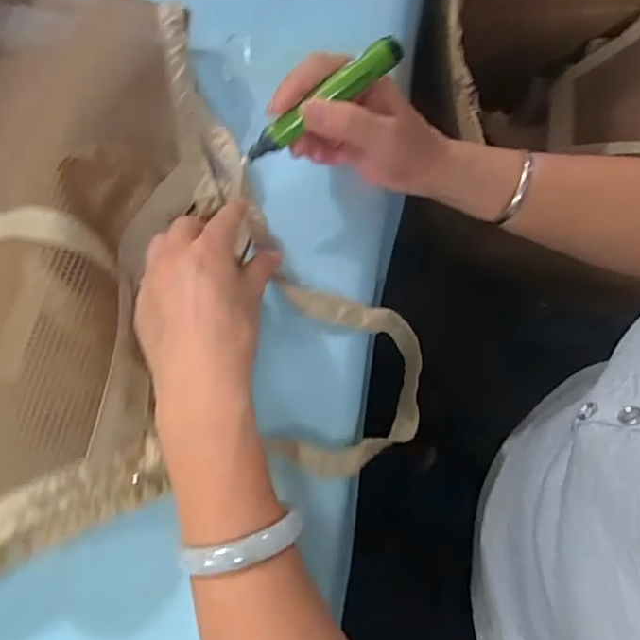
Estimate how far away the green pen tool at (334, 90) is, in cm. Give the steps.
Edges: (247, 159), (401, 44)
Physical span across the view ≈ 12.2 cm
Span in pixels = √((401 - 247)² + (159 - 44)²) = 192 px
Focal length ≈ 550 px
Depth = focal length · physical span / span in pixels = 550 · 12.2 / 192 = 34.9 cm
